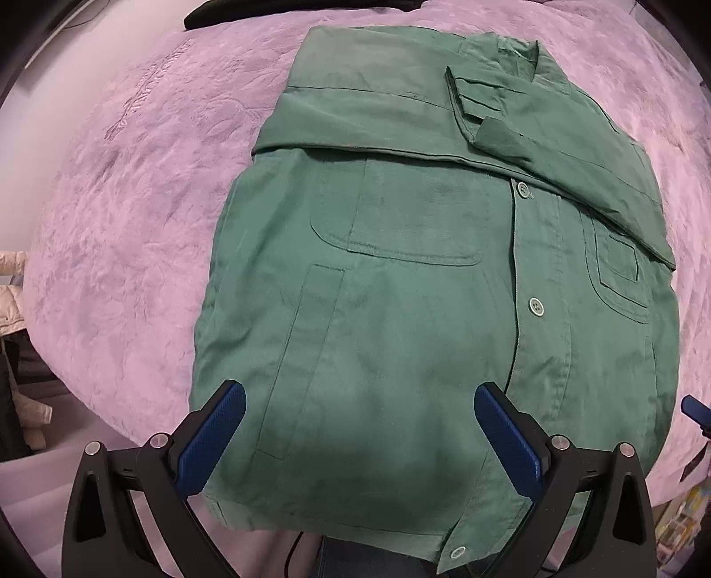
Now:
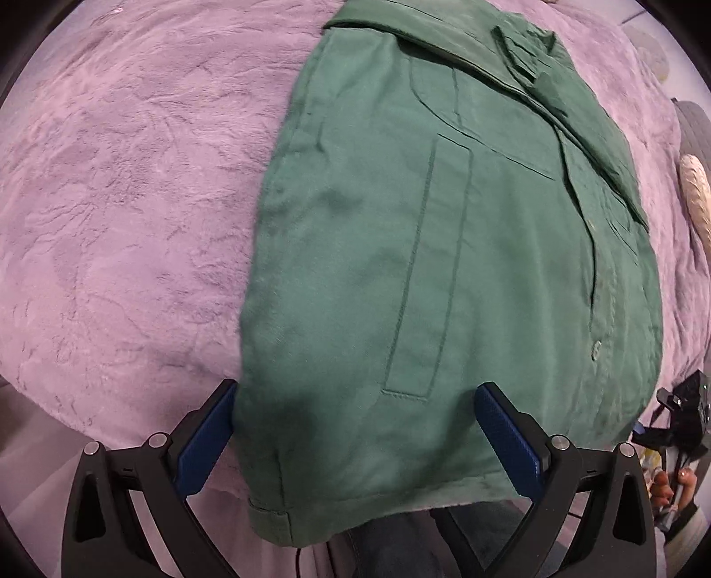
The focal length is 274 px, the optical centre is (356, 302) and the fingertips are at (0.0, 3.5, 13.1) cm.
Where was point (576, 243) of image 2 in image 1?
[479, 343]
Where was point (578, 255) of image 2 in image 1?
[481, 355]
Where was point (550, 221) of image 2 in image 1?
[439, 325]
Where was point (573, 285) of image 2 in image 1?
[468, 389]
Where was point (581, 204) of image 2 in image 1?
[518, 283]
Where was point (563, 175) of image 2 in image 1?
[508, 246]
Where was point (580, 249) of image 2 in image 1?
[486, 348]
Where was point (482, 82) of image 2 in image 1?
[401, 162]
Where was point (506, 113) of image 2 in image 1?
[426, 194]
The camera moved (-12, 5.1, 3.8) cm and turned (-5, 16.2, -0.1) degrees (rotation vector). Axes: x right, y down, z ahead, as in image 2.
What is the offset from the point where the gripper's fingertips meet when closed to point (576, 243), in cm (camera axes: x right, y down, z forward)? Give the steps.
In image 1: (479, 343)
Lens distortion: too large to triangulate
Estimated depth ≈ 14.3 cm
Right of the camera ≈ 15.4 cm
Down from the camera ≈ -4.1 cm
From the fingertips = (right, down, depth) - fingertips = (15.4, -4.1, 14.3) - (0.0, 3.5, 13.1) = (15.4, -7.6, 1.2) cm
Would the fingertips close on that exact spot? no
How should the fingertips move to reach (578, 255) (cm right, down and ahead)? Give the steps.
In image 1: (481, 355)
Lens distortion: too large to triangulate
Estimated depth ≈ 14.1 cm
Right of the camera ≈ 15.3 cm
Down from the camera ≈ -3.2 cm
From the fingertips = (right, down, depth) - fingertips = (15.3, -3.2, 14.1) - (0.0, 3.5, 13.1) = (15.3, -6.7, 1.0) cm
Would the fingertips close on that exact spot? no
